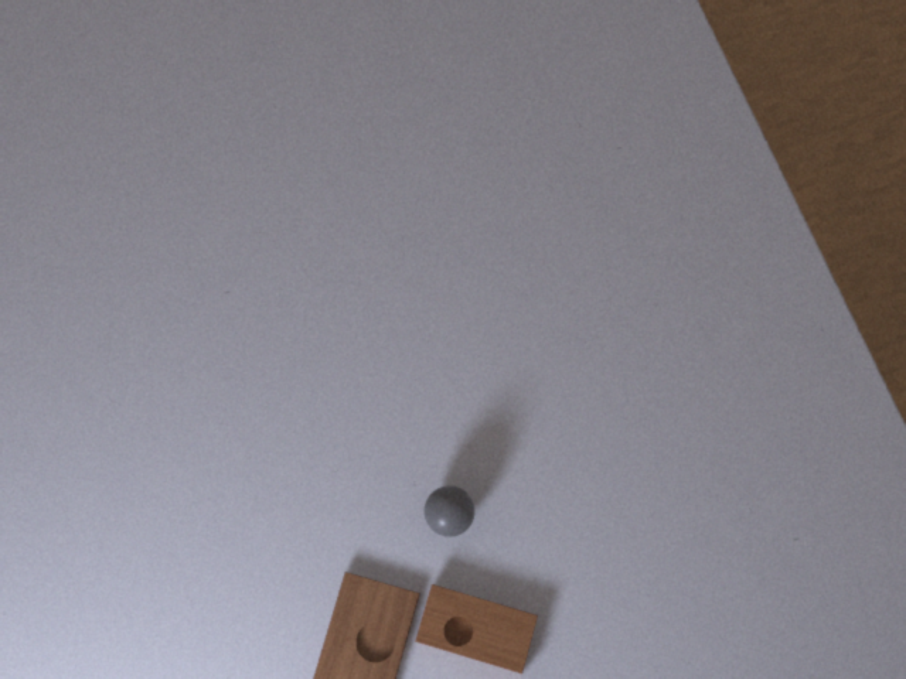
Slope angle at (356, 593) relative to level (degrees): 0
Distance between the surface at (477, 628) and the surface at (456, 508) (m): 0.086
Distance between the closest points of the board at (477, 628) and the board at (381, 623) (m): 0.007
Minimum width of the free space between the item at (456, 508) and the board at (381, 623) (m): 0.043
